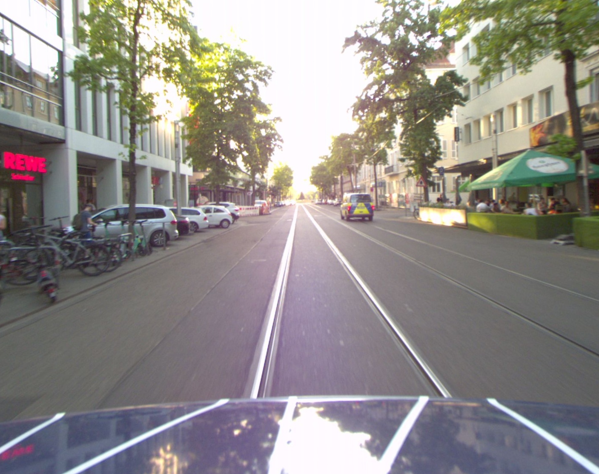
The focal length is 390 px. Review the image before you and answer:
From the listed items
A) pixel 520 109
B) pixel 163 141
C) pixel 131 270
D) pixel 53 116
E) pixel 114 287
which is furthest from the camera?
pixel 163 141

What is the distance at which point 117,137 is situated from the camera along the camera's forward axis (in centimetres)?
1891

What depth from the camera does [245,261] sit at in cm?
1104

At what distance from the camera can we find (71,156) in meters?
15.1

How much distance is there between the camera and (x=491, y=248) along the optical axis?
12.4 metres

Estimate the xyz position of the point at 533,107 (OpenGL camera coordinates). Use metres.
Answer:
(13.74, 7.66, -22.56)

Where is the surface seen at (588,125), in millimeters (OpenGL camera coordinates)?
(11114, 4356, -14863)

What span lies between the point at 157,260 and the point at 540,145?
17.5 metres

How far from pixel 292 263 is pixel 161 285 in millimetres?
3513

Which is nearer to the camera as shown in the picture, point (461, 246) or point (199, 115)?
point (461, 246)

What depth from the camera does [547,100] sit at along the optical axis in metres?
21.0

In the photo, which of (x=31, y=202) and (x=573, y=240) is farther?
(x=31, y=202)

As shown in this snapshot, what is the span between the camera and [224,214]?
81.6ft

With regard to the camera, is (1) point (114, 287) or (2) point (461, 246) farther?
(2) point (461, 246)

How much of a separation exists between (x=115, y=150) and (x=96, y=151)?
1820 millimetres

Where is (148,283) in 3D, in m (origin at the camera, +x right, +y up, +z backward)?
(-3.42, -1.01, -8.74)

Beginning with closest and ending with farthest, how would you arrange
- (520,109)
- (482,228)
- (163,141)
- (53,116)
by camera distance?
(53,116), (482,228), (520,109), (163,141)

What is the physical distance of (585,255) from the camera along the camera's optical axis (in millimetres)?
10963

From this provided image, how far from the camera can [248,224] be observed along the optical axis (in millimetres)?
28449

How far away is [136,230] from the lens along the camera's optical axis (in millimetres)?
14290

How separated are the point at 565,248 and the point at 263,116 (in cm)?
3813

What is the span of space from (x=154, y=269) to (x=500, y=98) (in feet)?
81.1

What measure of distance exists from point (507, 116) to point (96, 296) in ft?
84.3
